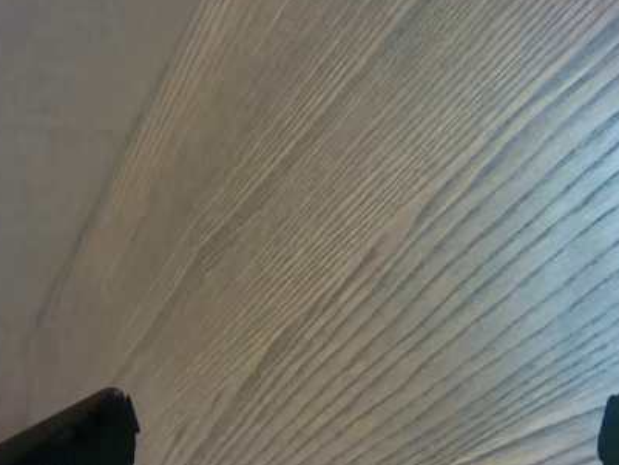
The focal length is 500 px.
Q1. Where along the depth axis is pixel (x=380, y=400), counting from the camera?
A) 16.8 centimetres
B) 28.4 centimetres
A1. B)

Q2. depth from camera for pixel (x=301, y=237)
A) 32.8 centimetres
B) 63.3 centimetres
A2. A)

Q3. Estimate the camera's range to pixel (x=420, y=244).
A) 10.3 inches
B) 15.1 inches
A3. A)

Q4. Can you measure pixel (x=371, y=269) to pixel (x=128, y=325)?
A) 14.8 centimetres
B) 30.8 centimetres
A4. B)

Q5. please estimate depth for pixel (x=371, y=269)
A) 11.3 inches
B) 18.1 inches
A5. A)

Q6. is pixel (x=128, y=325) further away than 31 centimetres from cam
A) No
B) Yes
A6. B)

